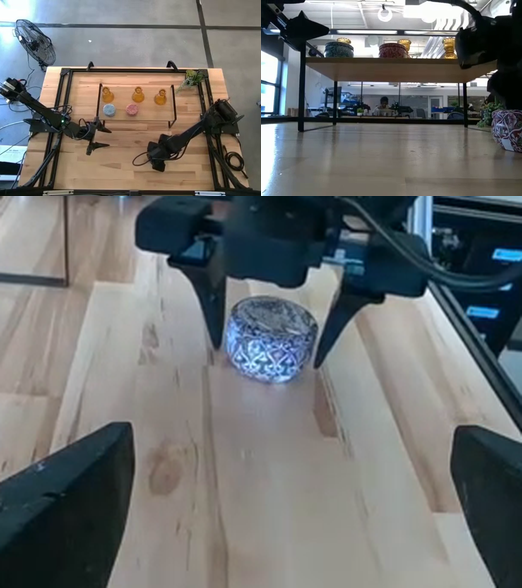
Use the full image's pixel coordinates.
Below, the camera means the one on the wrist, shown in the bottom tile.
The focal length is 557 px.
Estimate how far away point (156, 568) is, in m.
0.267
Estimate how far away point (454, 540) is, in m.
0.309
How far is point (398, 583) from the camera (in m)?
0.282
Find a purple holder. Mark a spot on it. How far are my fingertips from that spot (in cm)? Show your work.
Where the fingertips would meet: at (296, 460), depth: about 11.0 cm
Purple holder: at (269, 337), depth: about 36.9 cm
Forward = object depth - fingertip depth = 36.9 - 11.0 = 25.9 cm
Right of the fingertips: about 0.6 cm
Down from the fingertips: about -3.7 cm
Distance = sqrt(forward^2 + right^2 + down^2) = sqrt(25.9^2 + 0.6^2 + (-3.7)^2) = 26.2 cm
